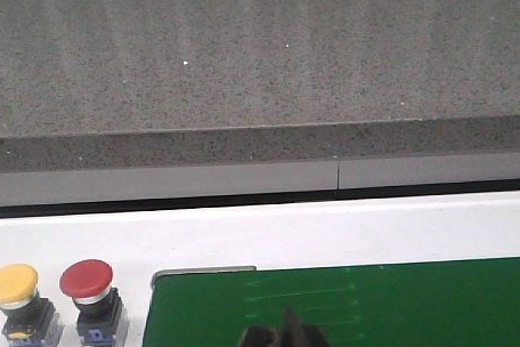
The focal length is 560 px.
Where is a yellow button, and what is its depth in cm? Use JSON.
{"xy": [11, 284], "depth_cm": 41.4}
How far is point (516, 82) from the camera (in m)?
0.581
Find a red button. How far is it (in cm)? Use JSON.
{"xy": [88, 276], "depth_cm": 41.8}
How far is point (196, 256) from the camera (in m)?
0.543
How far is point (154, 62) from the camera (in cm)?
65.3
